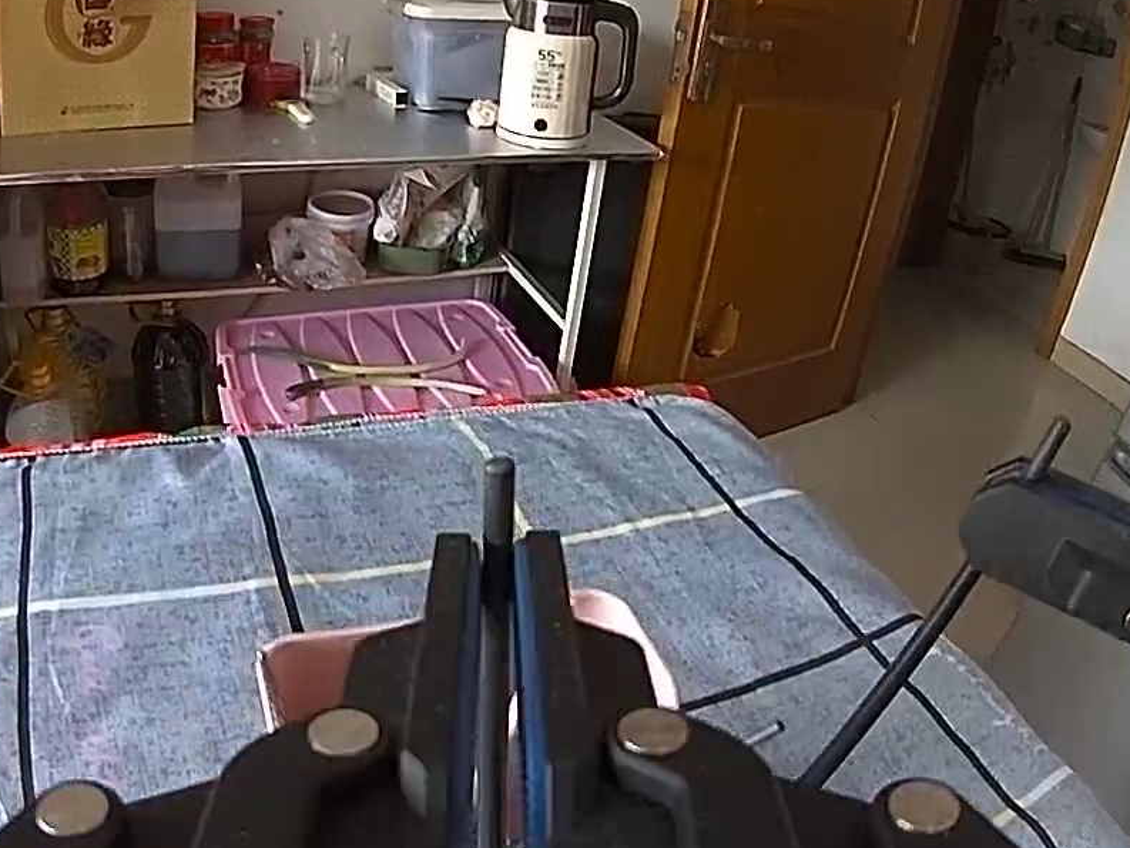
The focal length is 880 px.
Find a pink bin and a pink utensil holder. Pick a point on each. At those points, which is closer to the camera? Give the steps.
Pink bin: pixel (468, 338), depth ≈ 159.6 cm
Pink utensil holder: pixel (301, 673), depth ≈ 31.1 cm
Compare the depths: 31.1 < 159.6
Answer: pink utensil holder
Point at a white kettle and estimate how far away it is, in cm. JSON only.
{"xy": [546, 100], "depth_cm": 131.3}
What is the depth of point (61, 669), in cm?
42.4
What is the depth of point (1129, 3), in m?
2.814
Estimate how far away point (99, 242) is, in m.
1.445
